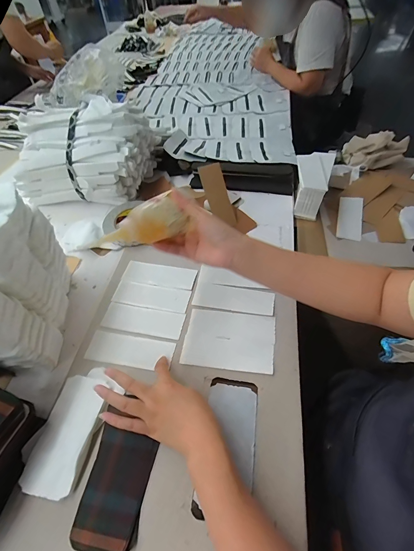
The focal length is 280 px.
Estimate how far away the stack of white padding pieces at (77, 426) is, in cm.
40.0
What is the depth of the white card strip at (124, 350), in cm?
47.6
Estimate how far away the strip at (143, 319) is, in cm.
51.5
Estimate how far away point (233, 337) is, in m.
0.474
